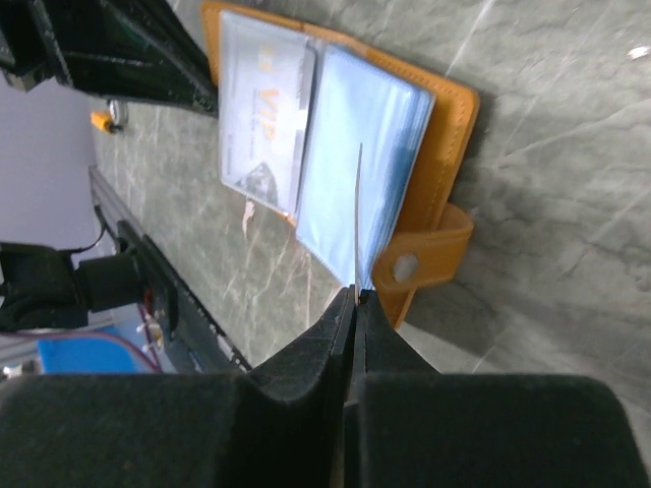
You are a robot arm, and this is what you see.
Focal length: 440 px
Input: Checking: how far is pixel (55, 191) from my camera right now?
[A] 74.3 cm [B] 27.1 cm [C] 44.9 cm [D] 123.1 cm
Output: A
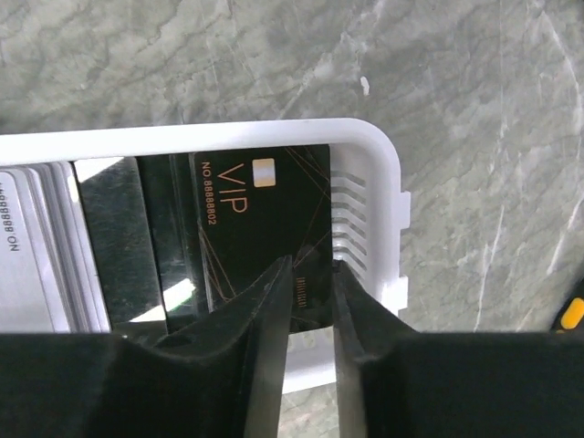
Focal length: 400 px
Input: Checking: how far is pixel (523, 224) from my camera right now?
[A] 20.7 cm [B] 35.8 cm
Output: A
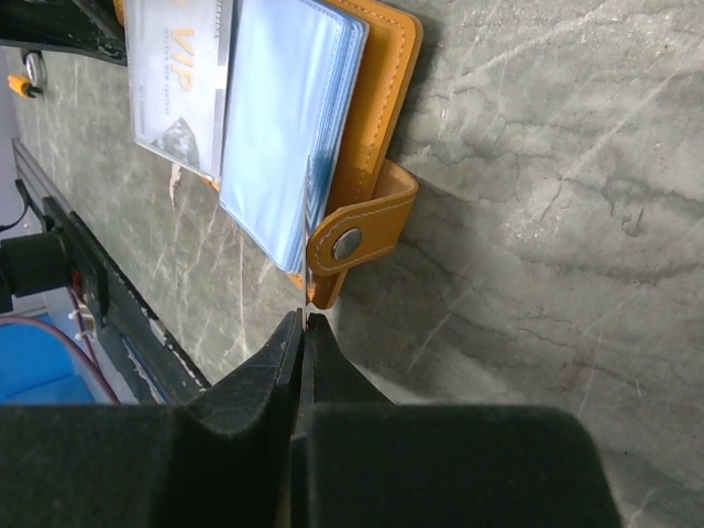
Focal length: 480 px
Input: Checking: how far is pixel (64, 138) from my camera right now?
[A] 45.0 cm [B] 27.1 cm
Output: A
